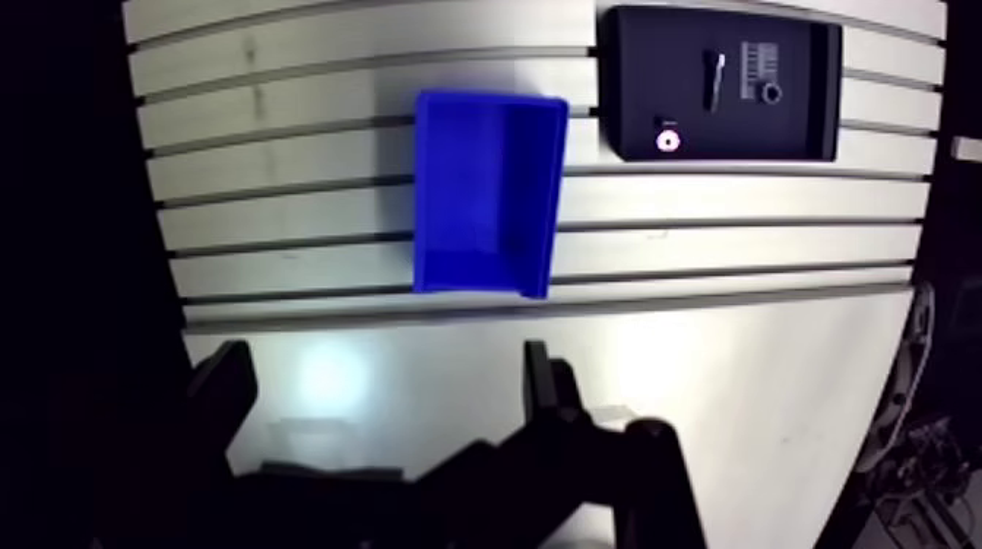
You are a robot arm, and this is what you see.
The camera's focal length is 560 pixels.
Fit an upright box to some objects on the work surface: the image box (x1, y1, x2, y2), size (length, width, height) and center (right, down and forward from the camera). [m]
- blue plastic bin: [414, 91, 568, 298]; [0.158, 0.104, 0.070]; [-0.005, -0.060, 0.426] m

